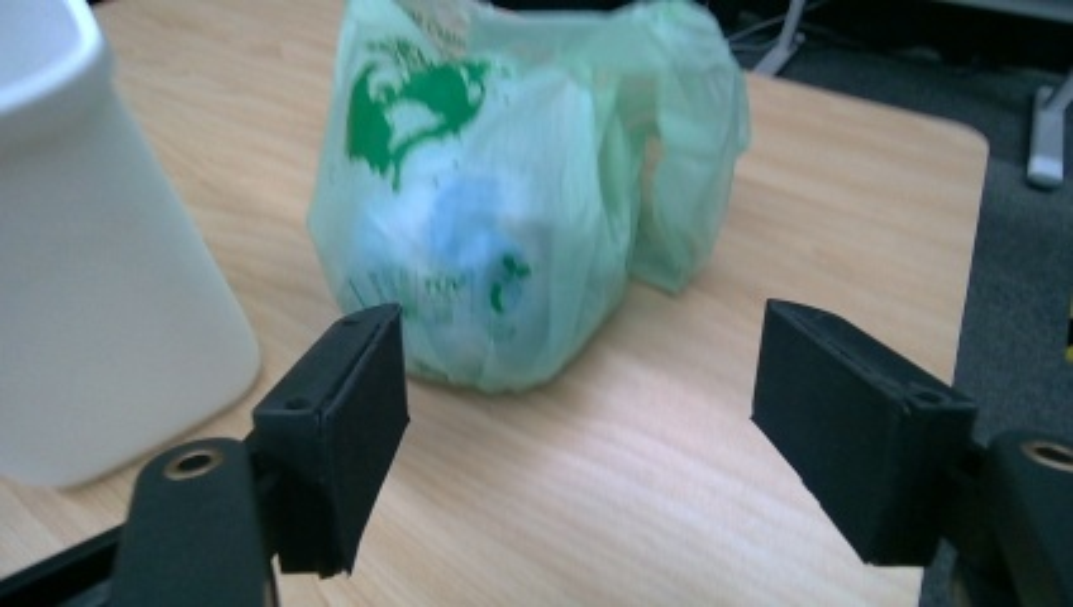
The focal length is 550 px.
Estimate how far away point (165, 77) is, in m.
0.466
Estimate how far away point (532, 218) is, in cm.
21.3
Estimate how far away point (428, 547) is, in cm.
21.8
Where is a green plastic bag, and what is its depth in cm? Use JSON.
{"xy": [507, 201], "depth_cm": 21.1}
